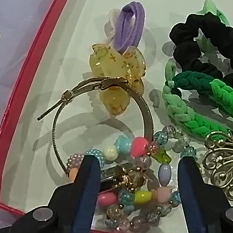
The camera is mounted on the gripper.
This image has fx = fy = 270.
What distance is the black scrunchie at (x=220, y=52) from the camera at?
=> 18.4cm
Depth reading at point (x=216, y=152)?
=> 15.5cm
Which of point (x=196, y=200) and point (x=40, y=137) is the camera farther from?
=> point (x=40, y=137)
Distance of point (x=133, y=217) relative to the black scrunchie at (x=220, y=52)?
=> 13.0cm
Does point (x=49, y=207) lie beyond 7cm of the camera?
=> yes
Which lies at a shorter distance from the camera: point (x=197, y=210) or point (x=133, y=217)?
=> point (x=197, y=210)
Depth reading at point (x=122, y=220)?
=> 13.7cm
